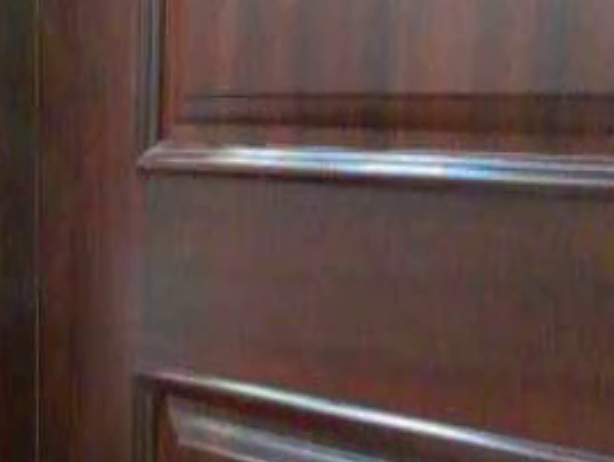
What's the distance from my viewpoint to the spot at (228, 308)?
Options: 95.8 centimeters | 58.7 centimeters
58.7 centimeters
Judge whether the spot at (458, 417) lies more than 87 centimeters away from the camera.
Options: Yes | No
No
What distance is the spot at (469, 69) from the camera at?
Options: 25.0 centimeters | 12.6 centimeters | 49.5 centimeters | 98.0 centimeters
49.5 centimeters
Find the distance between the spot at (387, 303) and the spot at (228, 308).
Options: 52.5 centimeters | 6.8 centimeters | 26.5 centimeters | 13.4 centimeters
13.4 centimeters
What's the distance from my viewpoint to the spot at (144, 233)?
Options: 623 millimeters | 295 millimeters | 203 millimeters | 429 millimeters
623 millimeters
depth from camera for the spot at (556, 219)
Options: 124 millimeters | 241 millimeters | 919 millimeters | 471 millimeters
471 millimeters
